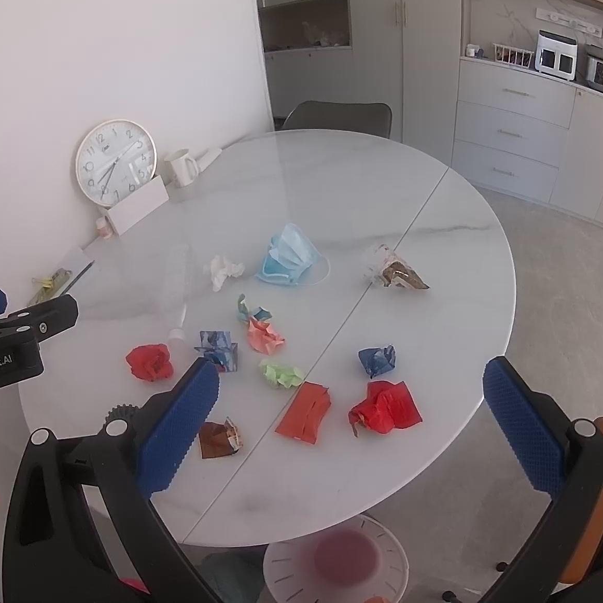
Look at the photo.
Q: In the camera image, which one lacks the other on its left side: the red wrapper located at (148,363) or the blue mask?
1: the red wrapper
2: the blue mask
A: 1
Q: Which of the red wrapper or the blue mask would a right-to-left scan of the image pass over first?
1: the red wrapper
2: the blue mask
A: 2
